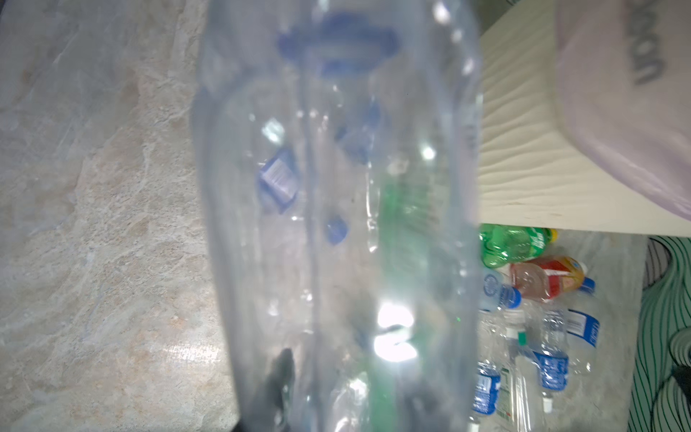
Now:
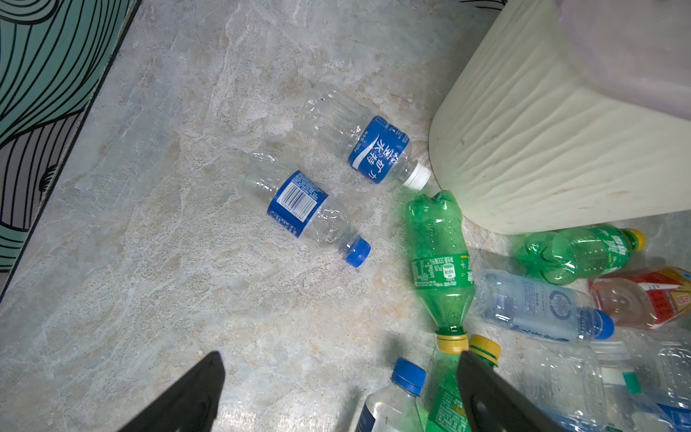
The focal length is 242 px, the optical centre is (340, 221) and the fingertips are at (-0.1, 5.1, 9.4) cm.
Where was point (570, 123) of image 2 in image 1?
[538, 156]
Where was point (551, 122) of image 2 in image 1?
[523, 150]
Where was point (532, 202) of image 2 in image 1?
[489, 206]
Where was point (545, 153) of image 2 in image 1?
[511, 172]
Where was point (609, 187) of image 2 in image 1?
[550, 209]
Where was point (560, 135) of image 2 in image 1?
[527, 162]
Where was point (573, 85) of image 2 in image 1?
[550, 126]
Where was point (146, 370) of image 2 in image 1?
[117, 334]
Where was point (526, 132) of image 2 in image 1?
[501, 150]
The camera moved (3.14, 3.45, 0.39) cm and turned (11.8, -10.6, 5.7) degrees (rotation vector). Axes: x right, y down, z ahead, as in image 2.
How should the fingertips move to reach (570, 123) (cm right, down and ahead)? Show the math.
In image 1: (538, 156)
Lens distortion: small
Without the rotation = (538, 156) rotated by (-11.8, 10.6, -5.7) degrees = (608, 176)
Shift in y = 176 - 123 = 53 px
Pixels from centre = 176 - 221 = -45 px
Depth = (focal length * move down - pixels from centre * move ahead) / shift = (242 * 3.45 - (-45) * 0.39) / 53 = (834.9 - (-17.55)) / 53 = 852.45 / 53 = 16.1 cm
Right of the camera ~ 15.4 cm
Down from the camera ~ -6.1 cm
Offset = (right, down, depth) - fingertips = (15.4, -6.1, 16.1) - (-0.1, 5.1, 9.4) = (15.5, -11.2, 6.7) cm
Is that point where the fingertips would close? no
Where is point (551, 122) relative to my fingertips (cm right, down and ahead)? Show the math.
In image 1: (523, 150)
Lens distortion: small
Without the rotation = (523, 150) rotated by (-11.8, 10.6, -5.7) degrees = (586, 172)
Shift in y = 172 - 122 = 50 px
Pixels from centre = 172 - 221 = -49 px
Depth = (focal length * move down - pixels from centre * move ahead) / shift = (242 * 3.45 - (-49) * 0.39) / 50 = (834.9 - (-19.11)) / 50 = 854.01 / 50 = 17.1 cm
Right of the camera ~ 15.0 cm
Down from the camera ~ -6.6 cm
Offset = (right, down, depth) - fingertips = (15.0, -6.6, 17.1) - (-0.1, 5.1, 9.4) = (15.1, -11.7, 7.7) cm
Is that point where the fingertips would close? no
